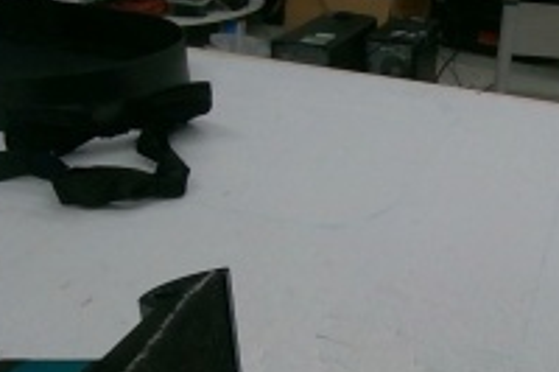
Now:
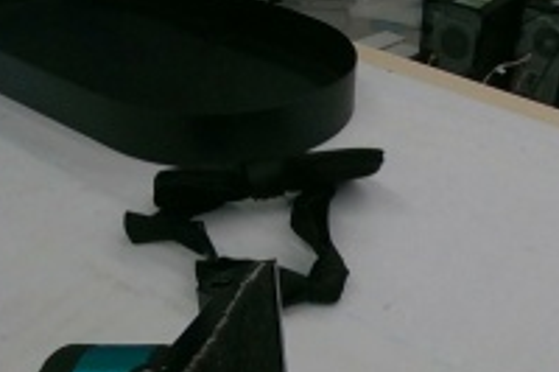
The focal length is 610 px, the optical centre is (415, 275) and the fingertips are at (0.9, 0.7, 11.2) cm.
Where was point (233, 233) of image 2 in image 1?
[84, 165]
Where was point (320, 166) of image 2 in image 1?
[157, 100]
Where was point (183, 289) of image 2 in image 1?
[44, 204]
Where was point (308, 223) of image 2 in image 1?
[151, 141]
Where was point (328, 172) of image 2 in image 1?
[165, 104]
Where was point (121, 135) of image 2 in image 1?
out of view
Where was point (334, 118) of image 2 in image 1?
[169, 80]
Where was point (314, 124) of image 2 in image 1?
[151, 81]
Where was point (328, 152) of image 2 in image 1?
[163, 90]
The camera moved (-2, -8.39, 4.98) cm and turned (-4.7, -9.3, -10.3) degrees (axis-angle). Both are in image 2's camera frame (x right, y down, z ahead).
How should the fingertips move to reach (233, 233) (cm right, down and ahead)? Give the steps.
Match in image 1: (84, 165)
Lens distortion: small
Without the rotation = (84, 165) rotated by (4.7, 9.3, 10.3) degrees = (224, 75)
Shift in y = 75 − 233 = -158 px
Pixels from centre = 75 − 275 = -200 px
Depth = (focal length × move down − pixels from centre × move ahead) / shift = (610 × (-8.39) − (-200) × 4.98) / (-158) = (-5117.9 − (-996)) / (-158) = -4121.9 / (-158) = 26.1 cm
Right of the camera = (x − centre x) × depth / focal length = (233 − 415) × 26.1 / 610 = -7.8 cm
Down from the camera = (y − centre y) × depth / focal length = (233 − 275) × 26.1 / 610 = -1.8 cm
From the fingertips = (right, down, depth) − fingertips = (-7.8, -1.8, 26.1) − (0.9, 0.7, 11.2) = (-8.7, -2.5, 14.9) cm
Is that point where the fingertips would close? no
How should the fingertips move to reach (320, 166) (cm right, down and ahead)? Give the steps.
Match in image 1: (157, 100)
Lens distortion: small
Without the rotation = (157, 100) rotated by (4.7, 9.3, 10.3) degrees = (299, 20)
Shift in y = 20 − 166 = -146 px
Pixels from centre = 20 − 275 = -255 px
Depth = (focal length × move down − pixels from centre × move ahead) / shift = (610 × (-8.39) − (-255) × 4.98) / (-146) = (-5117.9 − (-1269.9)) / (-146) = -3848 / (-146) = 26.4 cm
Right of the camera = (x − centre x) × depth / focal length = (320 − 415) × 26.4 / 610 = -4.1 cm
Down from the camera = (y − centre y) × depth / focal length = (166 − 275) × 26.4 / 610 = -4.7 cm
From the fingertips = (right, down, depth) − fingertips = (-4.1, -4.7, 26.4) − (0.9, 0.7, 11.2) = (-5.0, -5.4, 15.2) cm
Is that point where the fingertips would close? no
